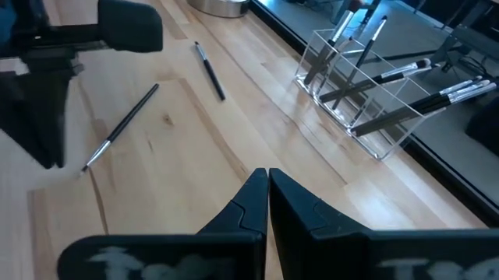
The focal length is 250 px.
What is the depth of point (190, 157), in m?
0.26
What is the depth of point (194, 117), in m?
0.29
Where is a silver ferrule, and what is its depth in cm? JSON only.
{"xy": [104, 146], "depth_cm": 23.9}
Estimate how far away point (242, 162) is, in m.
0.27
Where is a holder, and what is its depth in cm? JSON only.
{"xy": [366, 104], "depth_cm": 31.1}
